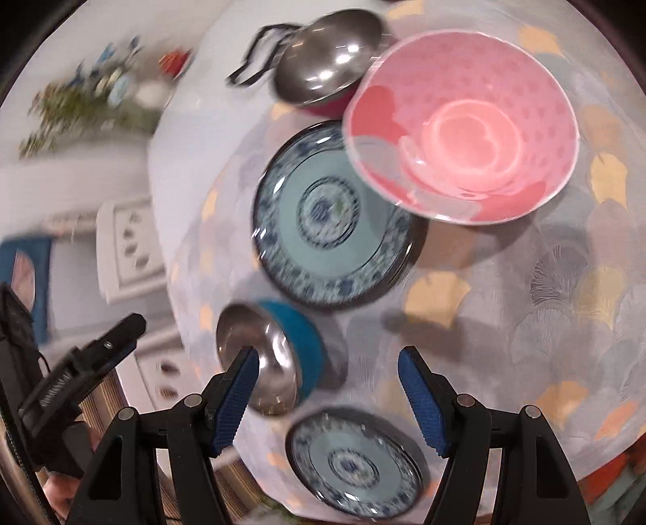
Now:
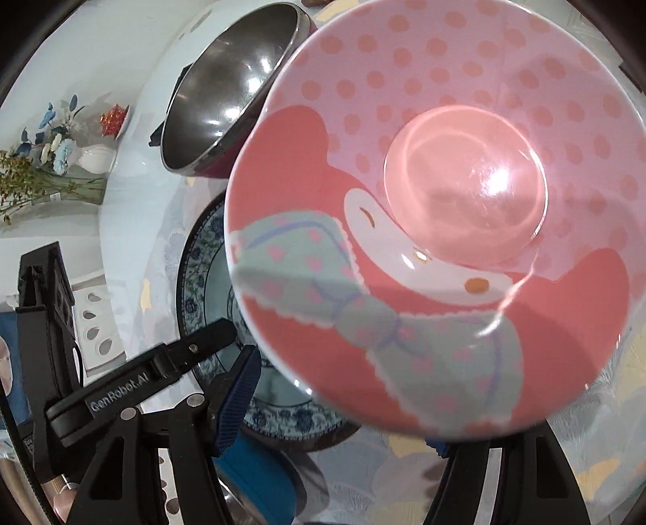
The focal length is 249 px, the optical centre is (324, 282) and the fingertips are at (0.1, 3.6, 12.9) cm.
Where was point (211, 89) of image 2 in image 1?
[313, 56]
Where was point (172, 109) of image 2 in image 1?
[284, 63]
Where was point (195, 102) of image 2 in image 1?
[303, 63]
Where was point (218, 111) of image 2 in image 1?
[317, 71]
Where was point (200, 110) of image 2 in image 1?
[306, 69]
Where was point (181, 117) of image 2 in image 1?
[293, 71]
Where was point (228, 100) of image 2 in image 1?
[323, 66]
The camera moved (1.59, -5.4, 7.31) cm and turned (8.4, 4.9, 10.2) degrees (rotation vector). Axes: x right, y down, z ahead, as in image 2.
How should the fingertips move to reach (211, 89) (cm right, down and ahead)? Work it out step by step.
Match in image 1: (313, 56)
Lens distortion: too large to triangulate
Depth ~ 12.8 cm
Right of the camera ~ -8.4 cm
Down from the camera ~ -14.4 cm
From the fingertips = (right, down, depth) - fingertips = (-8.4, -14.4, 12.8) - (0.1, 3.6, 12.9) = (-8.5, -18.0, -0.1) cm
Between the fingers? no
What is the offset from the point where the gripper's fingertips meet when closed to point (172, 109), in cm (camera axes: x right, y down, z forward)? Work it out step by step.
Match in image 1: (284, 63)
Lens distortion: too large to triangulate
Depth ~ 12.1 cm
Right of the camera ~ -11.0 cm
Down from the camera ~ -12.5 cm
From the fingertips = (right, down, depth) - fingertips = (-11.0, -12.5, 12.1) - (0.1, 3.6, 12.9) = (-11.1, -16.1, -0.8) cm
Between the fingers? no
